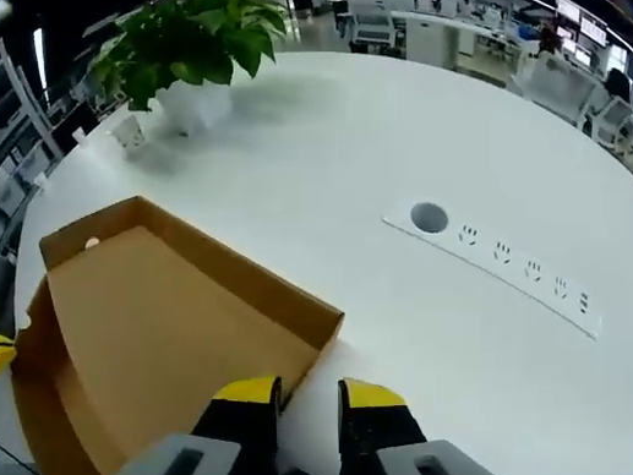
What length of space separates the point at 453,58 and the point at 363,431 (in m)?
3.650

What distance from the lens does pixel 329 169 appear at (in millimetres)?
317

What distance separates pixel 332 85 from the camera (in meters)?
0.503

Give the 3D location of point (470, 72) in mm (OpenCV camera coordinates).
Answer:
(2203, -2415, 2668)

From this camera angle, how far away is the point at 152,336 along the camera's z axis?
0.516 ft

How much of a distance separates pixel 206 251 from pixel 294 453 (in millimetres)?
187

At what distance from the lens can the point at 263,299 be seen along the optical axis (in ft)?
0.647

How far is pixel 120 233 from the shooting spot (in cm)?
26.1

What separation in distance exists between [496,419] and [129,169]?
694 millimetres

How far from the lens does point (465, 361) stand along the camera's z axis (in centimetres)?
16.5

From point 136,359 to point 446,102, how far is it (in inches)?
23.55

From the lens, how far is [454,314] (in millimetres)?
191

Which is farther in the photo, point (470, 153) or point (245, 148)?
point (245, 148)

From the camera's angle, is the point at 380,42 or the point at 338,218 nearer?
the point at 338,218

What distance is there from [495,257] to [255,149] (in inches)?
13.72

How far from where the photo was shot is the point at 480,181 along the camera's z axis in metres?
0.279

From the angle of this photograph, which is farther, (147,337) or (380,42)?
(380,42)

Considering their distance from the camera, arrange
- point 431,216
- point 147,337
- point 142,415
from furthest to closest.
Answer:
point 431,216 > point 147,337 > point 142,415

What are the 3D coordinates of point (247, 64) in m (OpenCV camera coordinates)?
(-0.120, -0.316, 0.379)

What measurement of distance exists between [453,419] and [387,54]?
10.834 feet

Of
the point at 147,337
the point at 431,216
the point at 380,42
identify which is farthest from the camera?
the point at 380,42

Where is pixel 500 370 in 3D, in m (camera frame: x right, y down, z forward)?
(0.154, 0.106, 0.153)

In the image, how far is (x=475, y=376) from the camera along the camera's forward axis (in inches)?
6.15
